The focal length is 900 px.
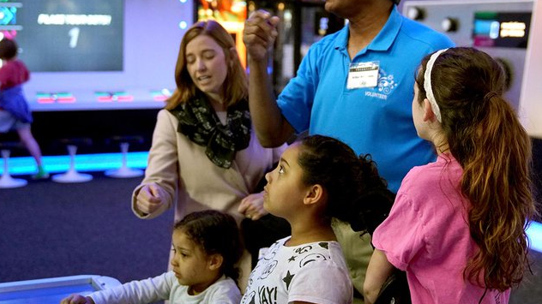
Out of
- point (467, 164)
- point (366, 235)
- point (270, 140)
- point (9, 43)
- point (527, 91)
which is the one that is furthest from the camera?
point (9, 43)

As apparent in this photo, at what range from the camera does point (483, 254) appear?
1.65 metres

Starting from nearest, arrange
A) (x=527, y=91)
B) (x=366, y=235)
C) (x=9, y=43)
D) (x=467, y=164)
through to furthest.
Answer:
(x=467, y=164), (x=366, y=235), (x=527, y=91), (x=9, y=43)

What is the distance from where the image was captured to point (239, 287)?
2500 millimetres

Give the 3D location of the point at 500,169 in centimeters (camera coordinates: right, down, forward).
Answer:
(42, 3, 164)

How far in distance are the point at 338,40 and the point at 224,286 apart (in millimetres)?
768

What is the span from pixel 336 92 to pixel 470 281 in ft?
2.96

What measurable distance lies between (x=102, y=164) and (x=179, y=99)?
7157mm

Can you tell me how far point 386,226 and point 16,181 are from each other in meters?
7.39

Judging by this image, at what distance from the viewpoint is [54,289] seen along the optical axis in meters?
2.57

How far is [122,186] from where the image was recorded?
8.62m

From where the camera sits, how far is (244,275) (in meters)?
2.48

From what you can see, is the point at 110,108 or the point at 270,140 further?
the point at 110,108

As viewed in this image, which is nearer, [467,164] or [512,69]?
[467,164]

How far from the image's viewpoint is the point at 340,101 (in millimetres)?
2429

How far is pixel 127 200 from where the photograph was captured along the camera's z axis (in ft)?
25.8

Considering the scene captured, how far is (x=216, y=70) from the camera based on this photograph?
2.73m

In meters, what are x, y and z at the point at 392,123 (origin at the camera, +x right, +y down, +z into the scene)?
(0.32, -0.07, 2.35)

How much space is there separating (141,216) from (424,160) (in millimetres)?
855

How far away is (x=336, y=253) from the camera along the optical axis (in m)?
1.85

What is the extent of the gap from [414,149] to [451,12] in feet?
18.6

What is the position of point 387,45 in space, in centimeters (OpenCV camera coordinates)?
(31, -28, 239)
